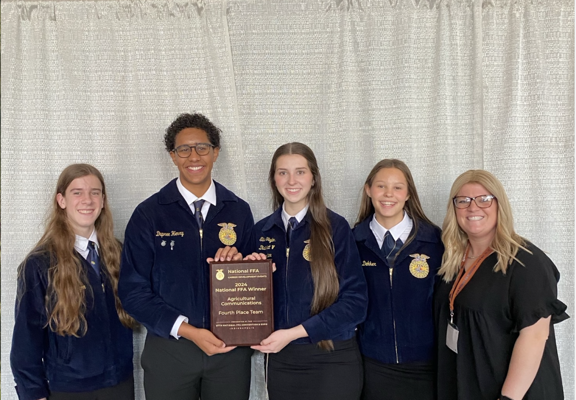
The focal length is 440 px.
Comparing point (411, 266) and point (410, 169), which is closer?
point (411, 266)

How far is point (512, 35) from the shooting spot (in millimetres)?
2641

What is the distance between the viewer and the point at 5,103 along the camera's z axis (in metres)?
2.66

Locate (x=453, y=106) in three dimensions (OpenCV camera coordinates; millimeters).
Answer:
(1011, -570, 2668)

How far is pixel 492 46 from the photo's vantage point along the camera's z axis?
8.74 ft

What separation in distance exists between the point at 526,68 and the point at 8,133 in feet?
10.4

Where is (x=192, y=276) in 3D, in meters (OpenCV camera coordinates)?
(-0.46, 0.37, 2.12)

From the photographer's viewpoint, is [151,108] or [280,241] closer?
[280,241]

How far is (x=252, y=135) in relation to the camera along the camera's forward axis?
2.66 meters

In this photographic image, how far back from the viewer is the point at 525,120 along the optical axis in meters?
2.67

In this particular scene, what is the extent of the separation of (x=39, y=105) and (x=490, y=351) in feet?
9.18

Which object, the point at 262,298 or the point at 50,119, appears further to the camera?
the point at 50,119

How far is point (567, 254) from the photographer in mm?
2680

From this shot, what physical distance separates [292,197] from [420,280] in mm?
740

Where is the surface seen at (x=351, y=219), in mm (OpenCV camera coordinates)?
(389, 121, 2688)

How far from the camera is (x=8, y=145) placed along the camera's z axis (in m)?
2.67

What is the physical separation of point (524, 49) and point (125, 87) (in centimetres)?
244

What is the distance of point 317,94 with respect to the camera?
266 centimetres

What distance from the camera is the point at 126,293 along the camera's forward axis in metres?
2.08

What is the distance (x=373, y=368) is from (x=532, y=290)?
0.81 m

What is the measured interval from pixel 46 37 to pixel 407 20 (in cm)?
220
